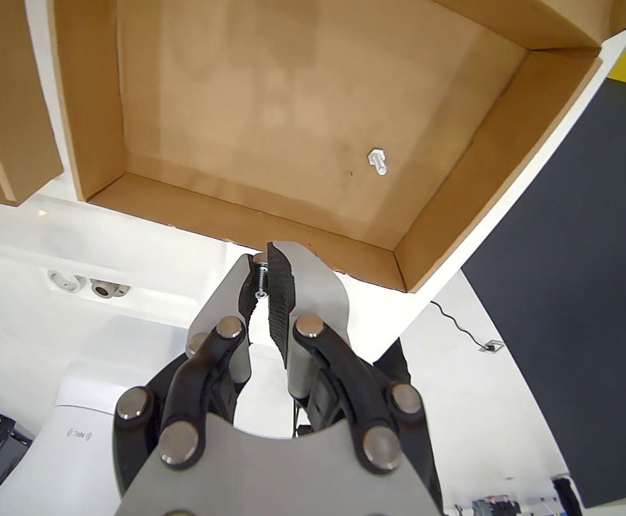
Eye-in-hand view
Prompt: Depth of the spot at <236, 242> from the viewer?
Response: 9.2 inches

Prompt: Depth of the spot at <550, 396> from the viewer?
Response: 28.7 inches

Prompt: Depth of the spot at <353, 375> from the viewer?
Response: 2.9 inches

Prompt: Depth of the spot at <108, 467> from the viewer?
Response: 14.1 inches

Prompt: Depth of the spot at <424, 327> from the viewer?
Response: 63.7 inches

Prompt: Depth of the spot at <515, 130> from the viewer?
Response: 7.8 inches

